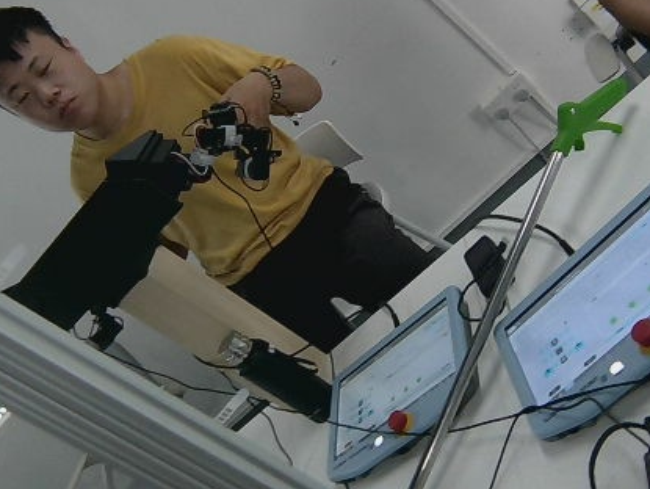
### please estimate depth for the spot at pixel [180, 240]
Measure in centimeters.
I'd estimate 166.5 cm.

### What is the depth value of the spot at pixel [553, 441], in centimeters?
The camera is 83.9 cm from the spot at pixel [553, 441].

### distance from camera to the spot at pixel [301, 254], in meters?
It's 1.586 m away.

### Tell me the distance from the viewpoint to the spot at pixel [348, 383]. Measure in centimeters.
That's 123.7 cm.

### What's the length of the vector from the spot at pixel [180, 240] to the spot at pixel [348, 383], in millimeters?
Approximately 615 mm.

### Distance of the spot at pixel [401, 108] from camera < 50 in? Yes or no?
no

